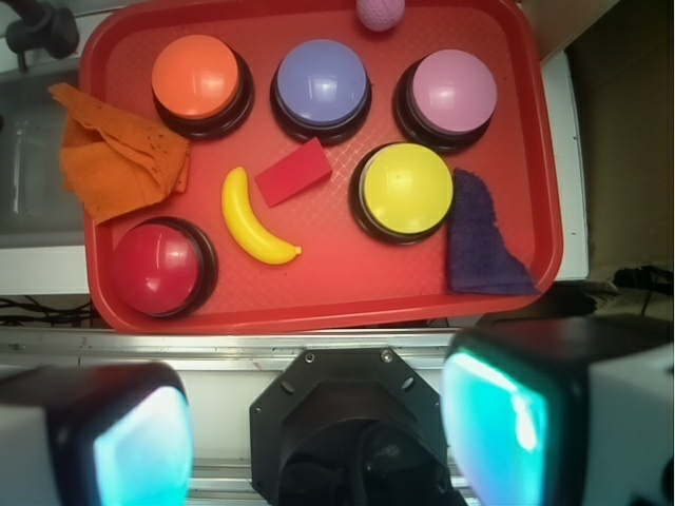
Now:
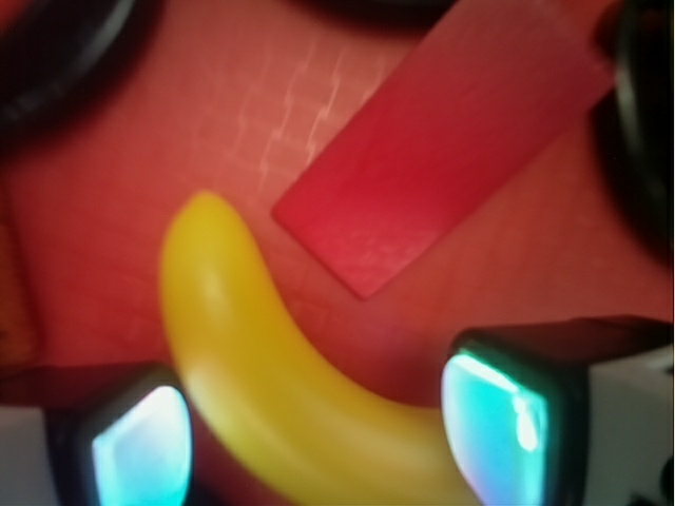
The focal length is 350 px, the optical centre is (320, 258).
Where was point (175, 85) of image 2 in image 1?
[248, 138]
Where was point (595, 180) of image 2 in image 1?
[352, 202]
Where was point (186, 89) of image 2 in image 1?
[251, 140]
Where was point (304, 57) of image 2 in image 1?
[284, 143]
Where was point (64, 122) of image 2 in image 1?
[216, 136]
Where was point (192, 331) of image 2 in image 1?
[231, 194]
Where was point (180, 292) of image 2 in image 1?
[232, 186]
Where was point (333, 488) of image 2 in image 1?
[247, 237]
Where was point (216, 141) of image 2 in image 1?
[253, 156]
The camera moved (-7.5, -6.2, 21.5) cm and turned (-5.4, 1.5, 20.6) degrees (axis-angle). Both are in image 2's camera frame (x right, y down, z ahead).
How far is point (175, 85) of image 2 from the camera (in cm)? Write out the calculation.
Same point in image 1: (248, 138)
Lens distortion: small
With the camera's turn undone = (248, 138) rotated by (5.4, -1.5, -20.6) degrees = (191, 136)
Disparity in y = 136 - 85 = 51 px
Pixels from centre = 136 - 258 = -122 px
Depth = (focal length * move down - pixels from centre * move ahead) / disparity = (350 * (-6.2) - (-122) * 21.5) / 51 = (-2170 - (-2623)) / 51 = 453 / 51 = 8.9 cm
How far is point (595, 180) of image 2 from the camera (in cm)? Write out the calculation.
Same point in image 1: (352, 202)
Lens distortion: too large to triangulate
Depth: about 8.6 cm
